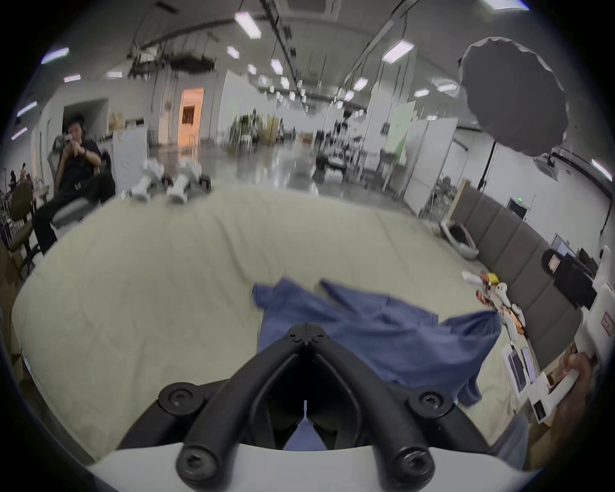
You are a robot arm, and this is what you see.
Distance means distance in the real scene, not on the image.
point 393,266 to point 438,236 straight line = 0.573 m.
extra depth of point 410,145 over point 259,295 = 2.685 m.
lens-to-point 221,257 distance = 0.408 m.
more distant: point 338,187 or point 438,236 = Point 338,187.
